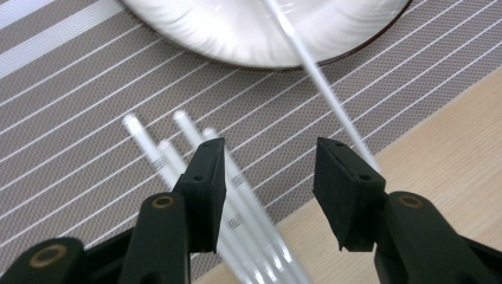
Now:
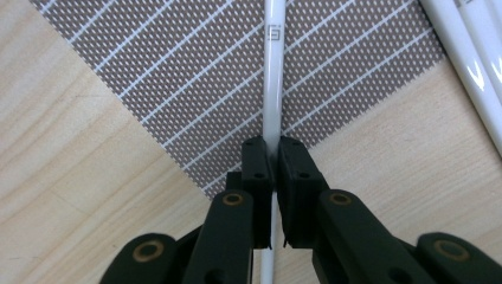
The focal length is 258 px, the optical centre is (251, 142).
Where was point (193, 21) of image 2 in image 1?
[65, 226]
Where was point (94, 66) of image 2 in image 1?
out of view
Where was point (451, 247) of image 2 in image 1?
on the gripper
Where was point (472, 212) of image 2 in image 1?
out of view
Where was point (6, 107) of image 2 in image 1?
out of view
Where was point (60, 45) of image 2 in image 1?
out of view
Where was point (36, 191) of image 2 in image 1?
out of view
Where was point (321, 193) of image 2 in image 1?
on the gripper
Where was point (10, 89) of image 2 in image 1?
out of view
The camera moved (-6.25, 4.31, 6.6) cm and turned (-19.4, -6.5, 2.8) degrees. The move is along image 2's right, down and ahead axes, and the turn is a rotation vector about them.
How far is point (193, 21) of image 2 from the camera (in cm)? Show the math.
Match in image 1: (65, 226)
Lens distortion: small
Corrected for the turn = (65, 226) rotated by (19.4, 6.5, -2.8) degrees = (116, 141)
Disparity in y = 141 - 21 = 120 px
Pixels from centre = 141 - 142 = -1 px
Depth = (focal length * move down - pixels from centre * move ahead) / disparity = (258 * 4.31 - (-1) * 6.6) / 120 = (1111.98 - (-6.6)) / 120 = 1118.58 / 120 = 9.3 cm
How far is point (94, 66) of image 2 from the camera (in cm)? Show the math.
Match in image 1: out of view, so can't triangulate
Estimated depth ≈ 9.7 cm
